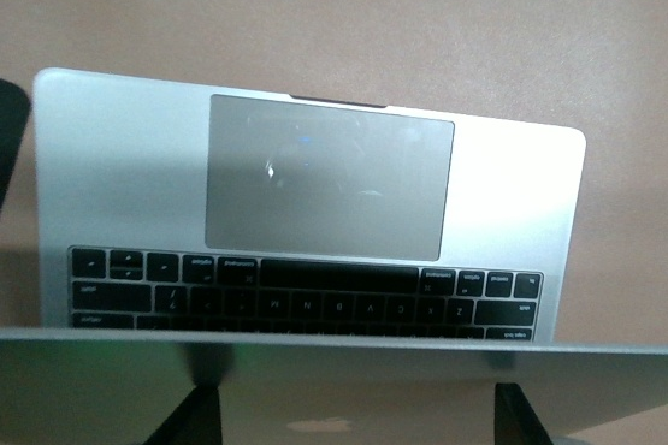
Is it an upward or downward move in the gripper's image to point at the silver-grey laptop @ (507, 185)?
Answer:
Move the hand up.
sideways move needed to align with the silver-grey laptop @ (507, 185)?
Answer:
82 millimetres to the right to line up with the silver-grey laptop @ (507, 185).
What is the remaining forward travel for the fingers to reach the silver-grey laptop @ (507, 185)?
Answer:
124 millimetres ahead.
